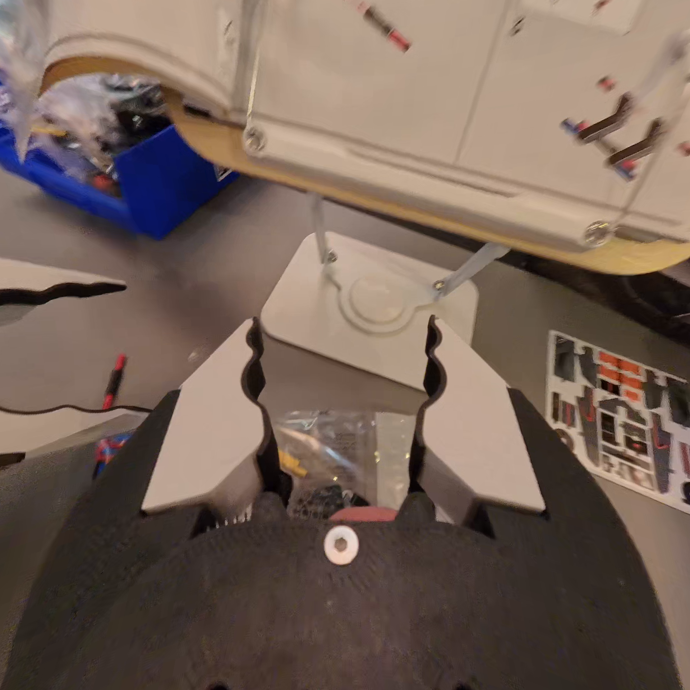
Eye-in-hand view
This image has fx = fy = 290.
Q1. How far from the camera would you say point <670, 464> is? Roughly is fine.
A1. around 28 cm

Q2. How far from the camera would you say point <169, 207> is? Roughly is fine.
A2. around 33 cm

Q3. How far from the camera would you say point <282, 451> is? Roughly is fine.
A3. around 25 cm

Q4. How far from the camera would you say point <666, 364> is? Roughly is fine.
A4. around 34 cm

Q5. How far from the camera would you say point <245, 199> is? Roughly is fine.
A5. around 40 cm

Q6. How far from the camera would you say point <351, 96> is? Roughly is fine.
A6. around 15 cm

